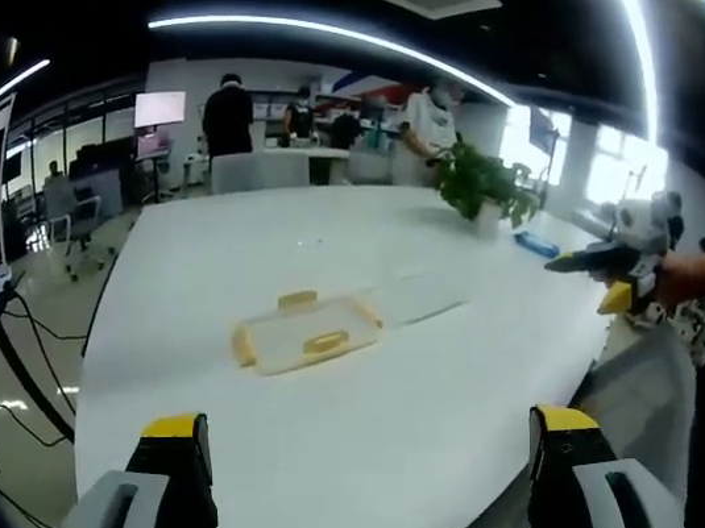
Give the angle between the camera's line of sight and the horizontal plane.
Around 27 degrees.
